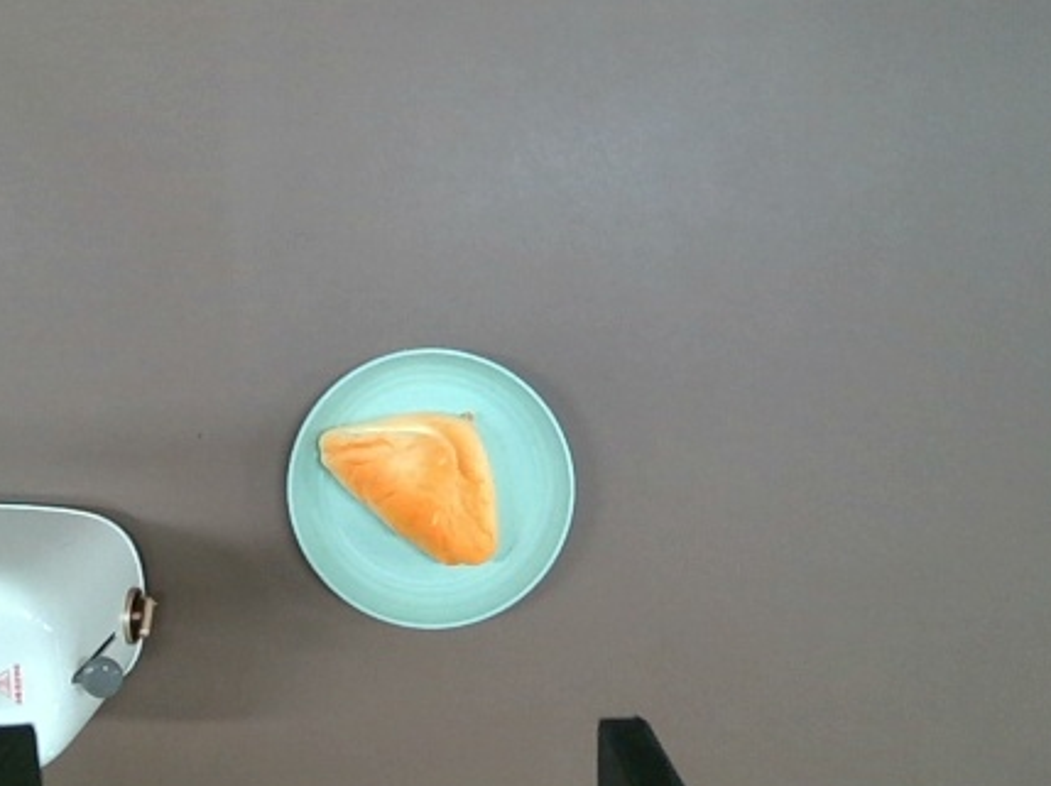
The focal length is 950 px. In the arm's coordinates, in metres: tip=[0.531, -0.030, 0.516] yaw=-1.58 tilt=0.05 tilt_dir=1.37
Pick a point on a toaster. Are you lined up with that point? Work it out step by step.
Toaster: at (47, 601)
Going straight down, the gripper lands at: (415, 377)
Offset right in the picture ~ -0.214 m
Offset up in the picture ~ -0.114 m
Picture right, in the arm's axes = (cos(yaw), sin(yaw)) = (cos(-1.58), sin(-1.58)) = (-0.009, -1.000)
Picture up, in the arm's axes = (-sin(yaw), cos(yaw)) = (1.000, -0.009)
Move = offset right * picture right + offset up * picture up = -0.214 * (-0.009, -1.000) + (-0.114) * (1.000, -0.009) = (-0.112, 0.215) m
New position = tip + move = (0.531, -0.030) + (-0.112, 0.215) = (0.419, 0.185) m
Distance to move = sqrt((-0.112)**2 + 0.215**2) = 0.242 m
Lined up (within 0.02 m)? 0.242 >= 0.02, so no
